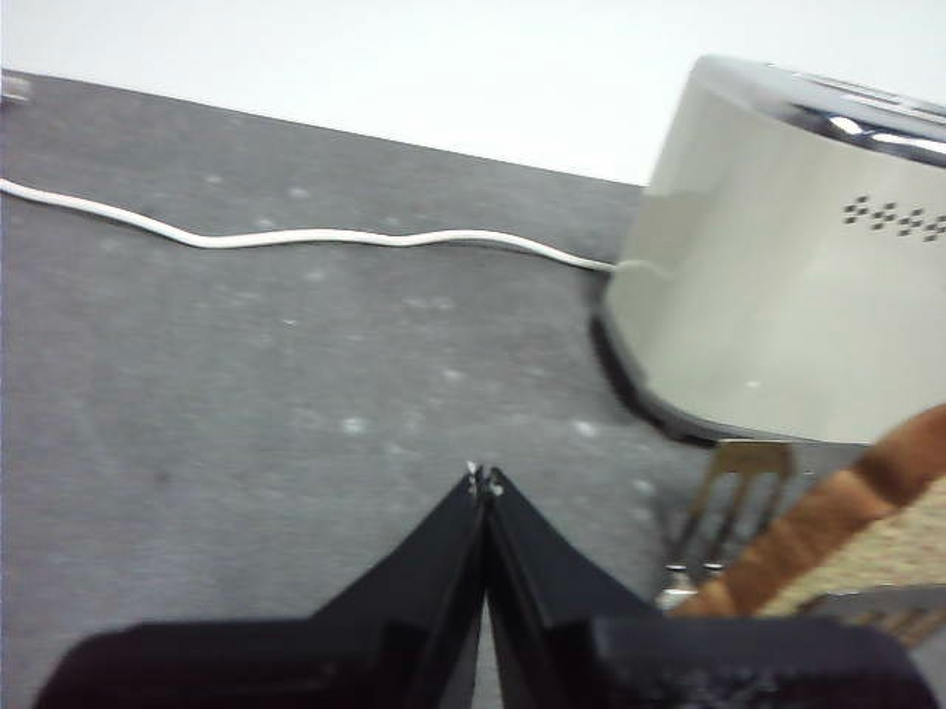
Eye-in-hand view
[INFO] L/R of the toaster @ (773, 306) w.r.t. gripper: right
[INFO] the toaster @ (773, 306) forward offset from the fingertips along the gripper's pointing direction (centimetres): 19.0
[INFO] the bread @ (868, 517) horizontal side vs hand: right
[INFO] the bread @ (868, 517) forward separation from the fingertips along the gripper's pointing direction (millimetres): 17
